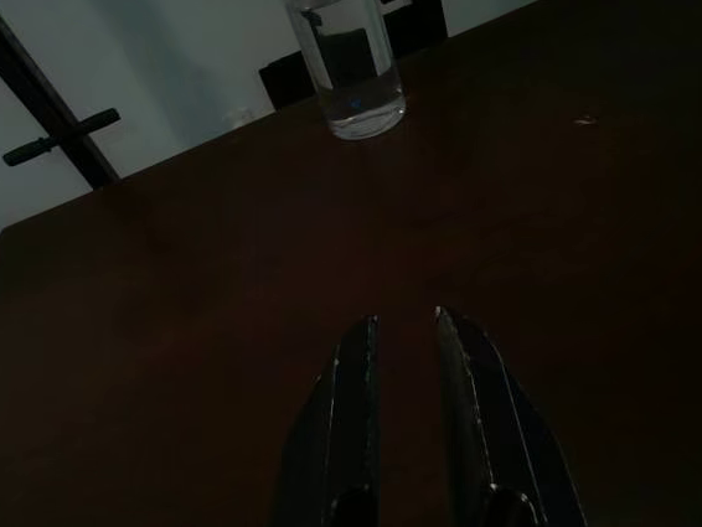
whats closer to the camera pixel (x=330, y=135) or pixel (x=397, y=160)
pixel (x=397, y=160)
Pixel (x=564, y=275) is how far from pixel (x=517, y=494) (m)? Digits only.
0.220
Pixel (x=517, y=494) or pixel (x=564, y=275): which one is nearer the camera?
pixel (x=517, y=494)
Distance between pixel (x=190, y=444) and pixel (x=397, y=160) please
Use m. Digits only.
0.249
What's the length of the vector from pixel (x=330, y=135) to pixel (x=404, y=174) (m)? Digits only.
0.112
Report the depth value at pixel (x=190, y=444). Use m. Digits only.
0.266
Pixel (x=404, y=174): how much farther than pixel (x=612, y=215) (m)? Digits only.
0.098
